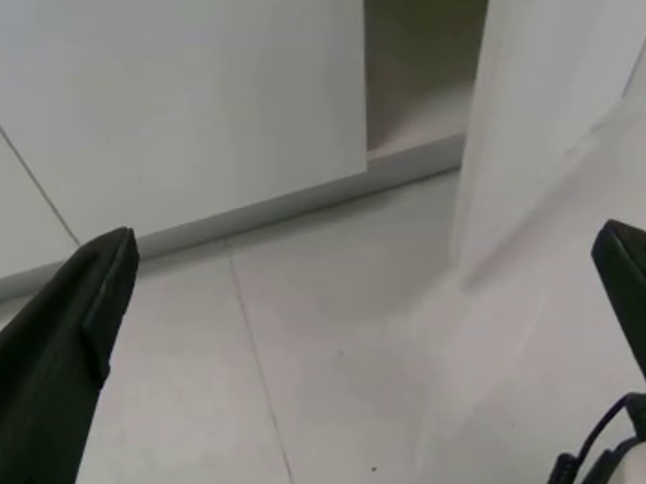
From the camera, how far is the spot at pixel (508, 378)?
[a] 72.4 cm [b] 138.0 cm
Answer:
a
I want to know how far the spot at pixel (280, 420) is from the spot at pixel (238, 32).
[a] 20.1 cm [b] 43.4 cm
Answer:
b
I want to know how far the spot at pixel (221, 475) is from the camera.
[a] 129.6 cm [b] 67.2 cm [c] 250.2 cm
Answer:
b
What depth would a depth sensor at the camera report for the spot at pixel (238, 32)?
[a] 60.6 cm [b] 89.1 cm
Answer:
a
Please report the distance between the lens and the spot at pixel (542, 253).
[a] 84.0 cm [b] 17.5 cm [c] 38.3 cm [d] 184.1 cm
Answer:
a
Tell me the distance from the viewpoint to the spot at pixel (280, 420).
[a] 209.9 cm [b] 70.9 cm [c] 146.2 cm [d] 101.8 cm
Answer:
b
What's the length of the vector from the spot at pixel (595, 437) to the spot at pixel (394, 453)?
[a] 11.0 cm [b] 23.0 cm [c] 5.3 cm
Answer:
b
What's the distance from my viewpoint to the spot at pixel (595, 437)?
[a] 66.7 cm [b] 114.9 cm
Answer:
a
